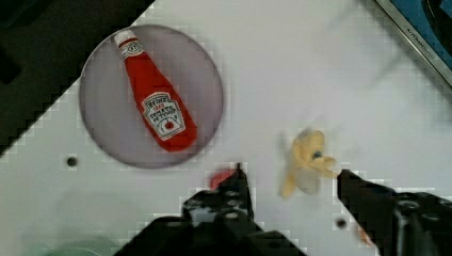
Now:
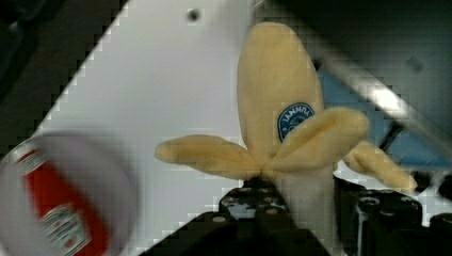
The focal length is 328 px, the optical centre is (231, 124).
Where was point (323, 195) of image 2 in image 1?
moved
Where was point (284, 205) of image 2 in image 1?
on the gripper
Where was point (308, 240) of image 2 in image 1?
on the gripper
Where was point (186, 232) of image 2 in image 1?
on the gripper
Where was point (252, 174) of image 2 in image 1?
moved
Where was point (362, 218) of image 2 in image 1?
on the gripper
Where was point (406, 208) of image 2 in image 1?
on the gripper
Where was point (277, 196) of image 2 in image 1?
on the gripper
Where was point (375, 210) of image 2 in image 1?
on the gripper
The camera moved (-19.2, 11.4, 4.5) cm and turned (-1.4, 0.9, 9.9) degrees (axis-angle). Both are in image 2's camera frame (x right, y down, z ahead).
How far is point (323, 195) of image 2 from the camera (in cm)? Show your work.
Same point in image 1: it moved, so can't triangulate
Depth by eye ≈ 14.1 cm
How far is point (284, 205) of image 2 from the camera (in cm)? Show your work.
Same point in image 1: it moves with the camera, so can't triangulate
Depth by eye ≈ 12.3 cm
